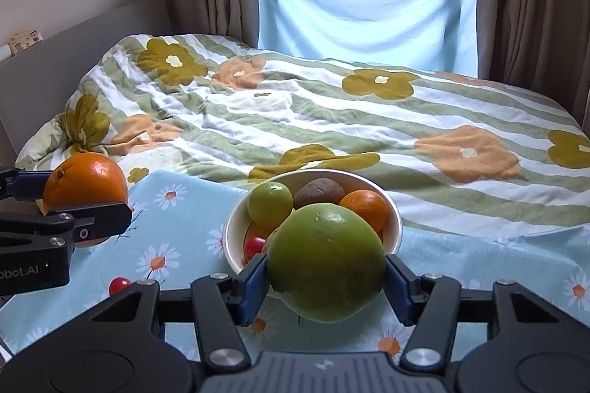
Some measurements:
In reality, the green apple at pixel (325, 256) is 44 mm wide.
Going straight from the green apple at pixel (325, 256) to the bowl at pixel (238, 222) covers 287 mm.
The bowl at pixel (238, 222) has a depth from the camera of 381 mm.
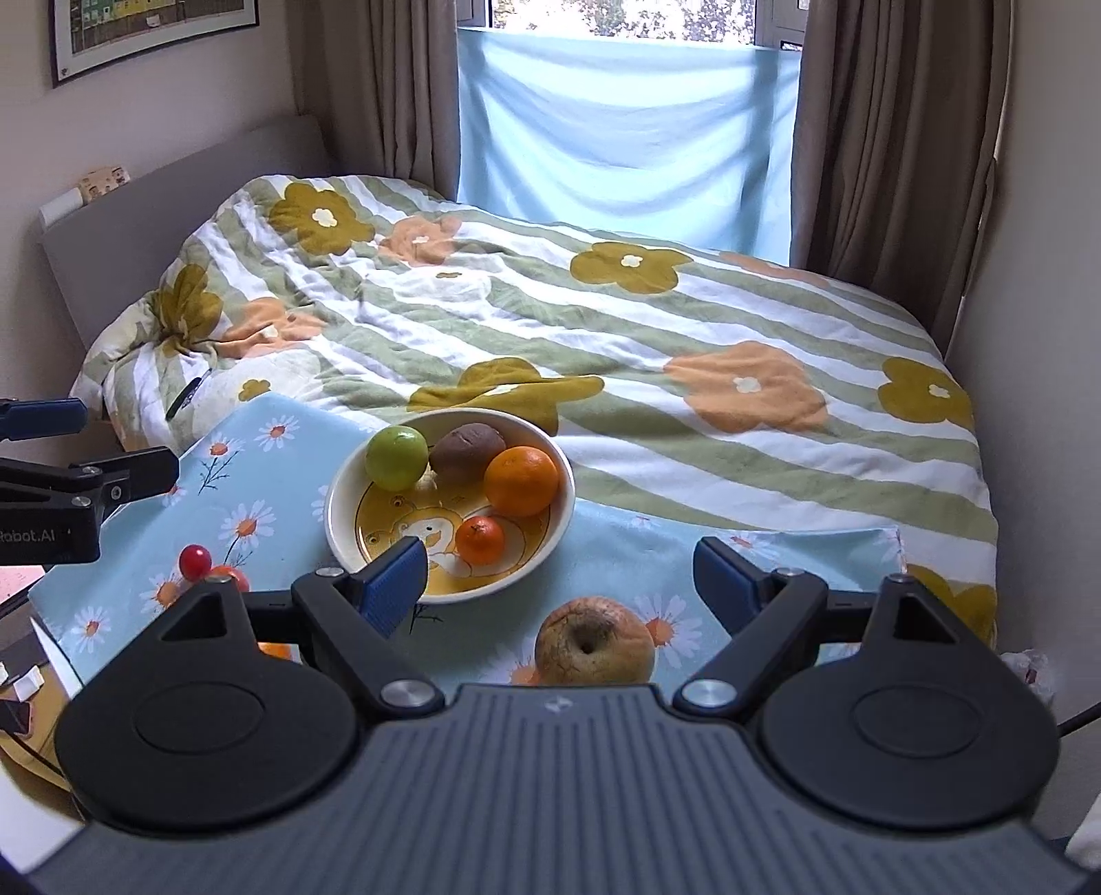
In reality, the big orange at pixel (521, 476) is 57 mm wide.
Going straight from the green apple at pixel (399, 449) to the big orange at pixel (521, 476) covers 103 mm.
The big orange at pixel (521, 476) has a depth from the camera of 377 mm.
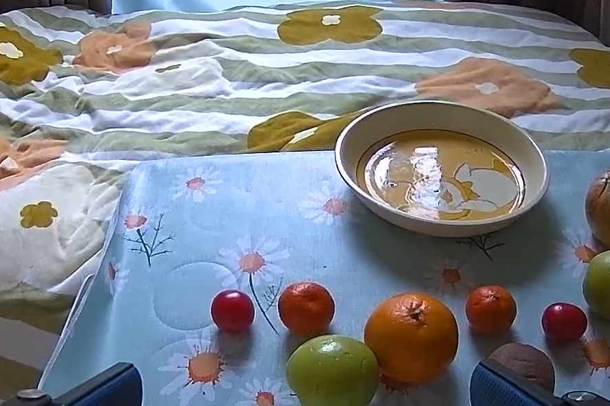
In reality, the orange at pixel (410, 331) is 55 mm wide.
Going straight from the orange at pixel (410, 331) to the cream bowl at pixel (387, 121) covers 277 mm.
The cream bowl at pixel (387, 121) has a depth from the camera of 507 mm.
